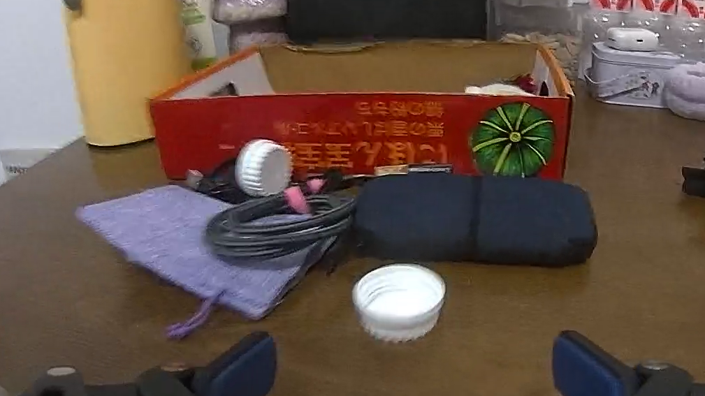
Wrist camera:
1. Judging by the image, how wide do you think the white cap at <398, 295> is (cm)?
4.2 cm
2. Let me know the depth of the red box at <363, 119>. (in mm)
354 mm
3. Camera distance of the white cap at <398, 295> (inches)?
9.4 in
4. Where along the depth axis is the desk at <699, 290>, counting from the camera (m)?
0.252 m
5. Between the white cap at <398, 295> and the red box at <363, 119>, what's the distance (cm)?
15.7 cm
